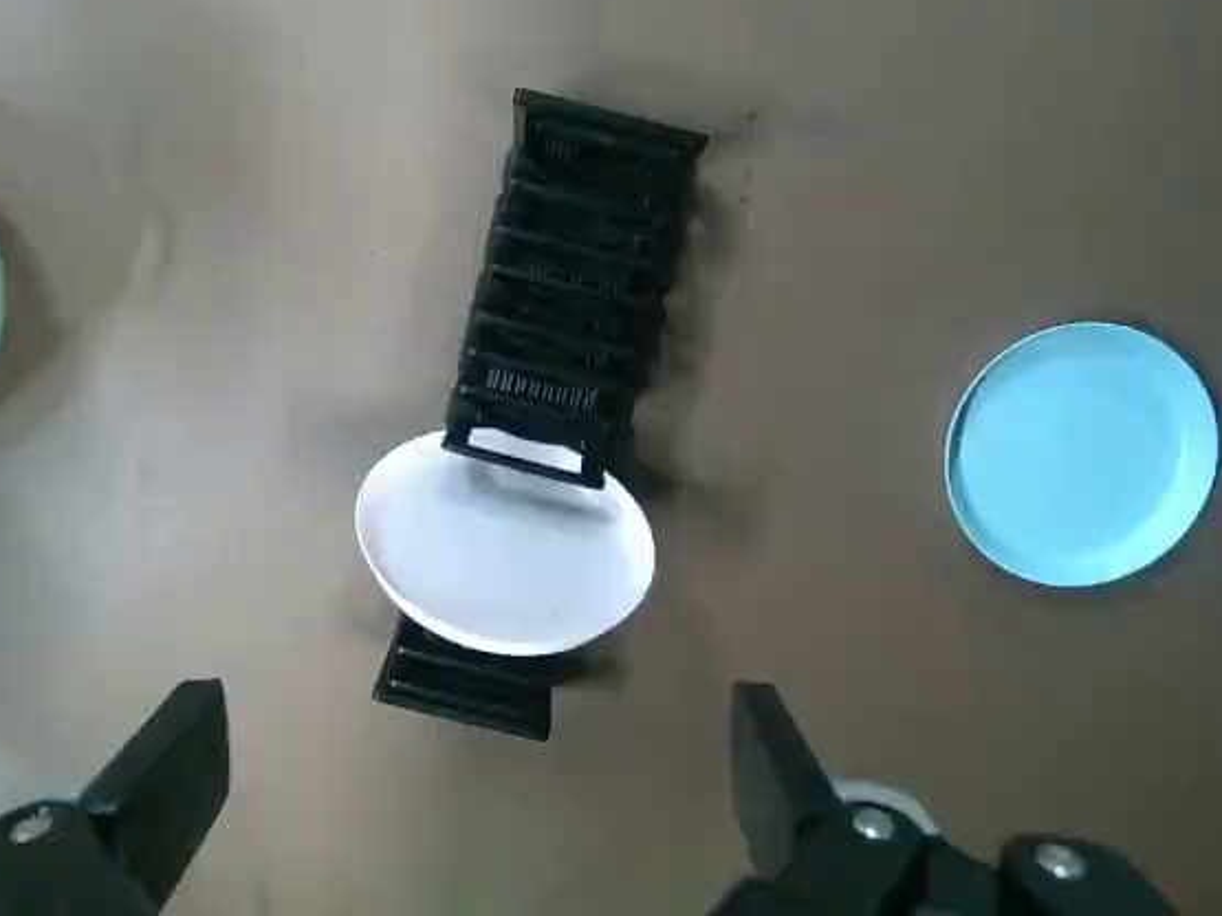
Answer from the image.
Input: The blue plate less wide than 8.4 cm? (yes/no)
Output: No.
